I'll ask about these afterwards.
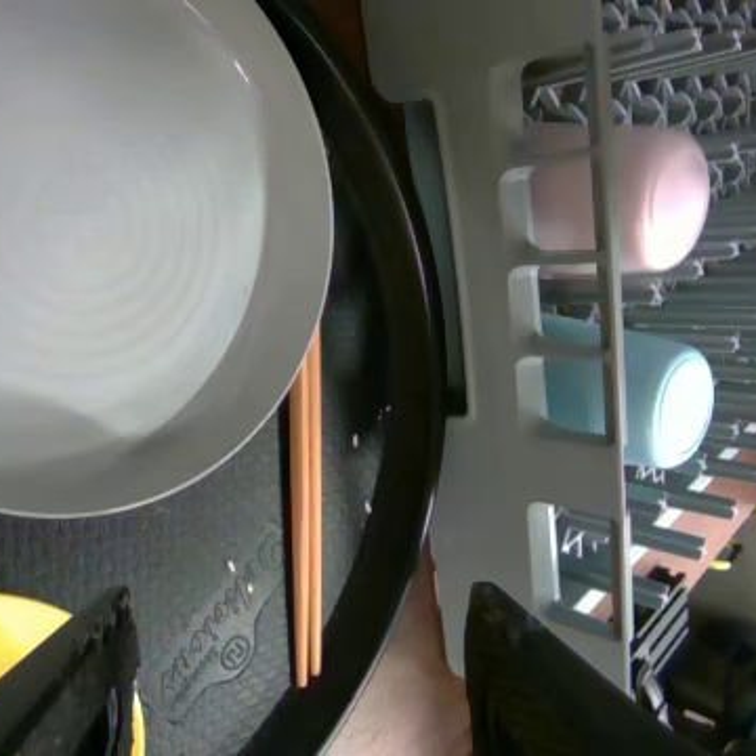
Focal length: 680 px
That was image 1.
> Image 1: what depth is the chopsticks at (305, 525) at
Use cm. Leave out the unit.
29.5
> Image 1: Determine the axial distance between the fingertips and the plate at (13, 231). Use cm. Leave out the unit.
13.7
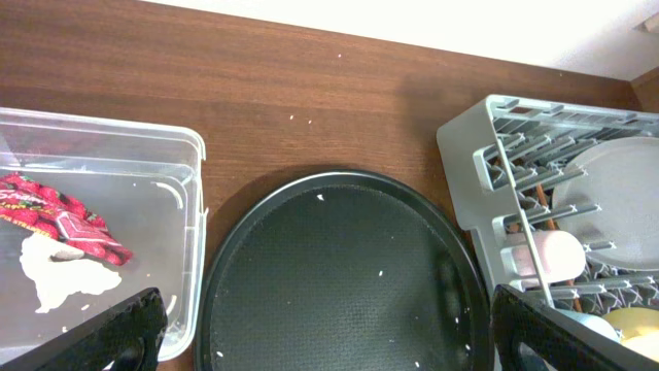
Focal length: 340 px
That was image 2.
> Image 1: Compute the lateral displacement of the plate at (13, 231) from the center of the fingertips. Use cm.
left by 9.0
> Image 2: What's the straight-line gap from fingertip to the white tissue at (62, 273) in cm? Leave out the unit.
30.4
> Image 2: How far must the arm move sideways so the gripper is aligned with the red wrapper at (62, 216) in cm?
left by 24.4
